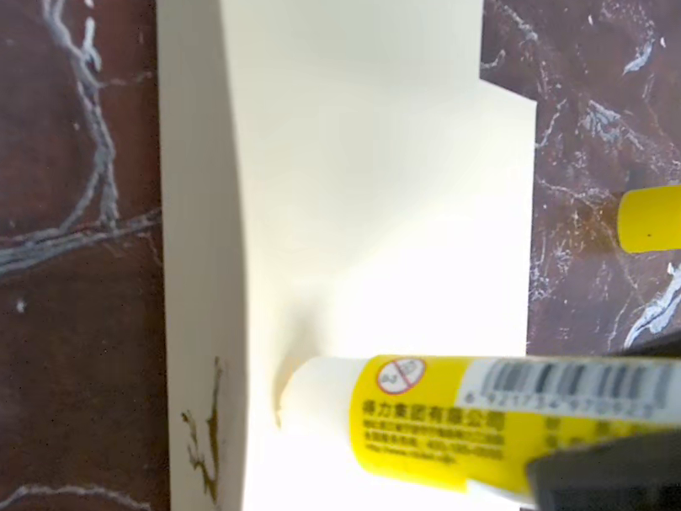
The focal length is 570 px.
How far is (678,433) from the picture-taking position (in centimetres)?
8.0

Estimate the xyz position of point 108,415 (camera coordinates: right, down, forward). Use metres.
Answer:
(-0.047, 0.030, 0.104)

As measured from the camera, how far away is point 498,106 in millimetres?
215

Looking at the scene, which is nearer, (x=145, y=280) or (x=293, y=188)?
(x=145, y=280)

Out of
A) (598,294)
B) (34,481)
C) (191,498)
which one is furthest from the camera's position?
(598,294)

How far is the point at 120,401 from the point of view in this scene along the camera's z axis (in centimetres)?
10.7

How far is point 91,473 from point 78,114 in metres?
0.066

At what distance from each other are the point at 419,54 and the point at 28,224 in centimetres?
12.6

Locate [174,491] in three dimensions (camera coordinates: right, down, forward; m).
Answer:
(-0.036, 0.048, 0.113)

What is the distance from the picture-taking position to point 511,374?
0.105m

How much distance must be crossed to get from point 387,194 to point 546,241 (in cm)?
9.5

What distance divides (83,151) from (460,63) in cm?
13.0

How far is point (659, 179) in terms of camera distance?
12.71 inches

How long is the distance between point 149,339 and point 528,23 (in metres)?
0.180

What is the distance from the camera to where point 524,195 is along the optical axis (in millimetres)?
227

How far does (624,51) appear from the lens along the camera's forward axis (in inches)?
11.51

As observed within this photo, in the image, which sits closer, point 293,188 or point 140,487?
point 140,487

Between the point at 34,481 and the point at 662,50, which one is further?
the point at 662,50

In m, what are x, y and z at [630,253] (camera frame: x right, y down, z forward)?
(0.125, 0.003, 0.295)

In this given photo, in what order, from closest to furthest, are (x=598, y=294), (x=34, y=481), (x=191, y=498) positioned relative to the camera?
(x=34, y=481), (x=191, y=498), (x=598, y=294)

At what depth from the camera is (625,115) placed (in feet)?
0.959

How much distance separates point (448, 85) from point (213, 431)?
127 millimetres

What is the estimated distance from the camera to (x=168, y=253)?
11.8cm
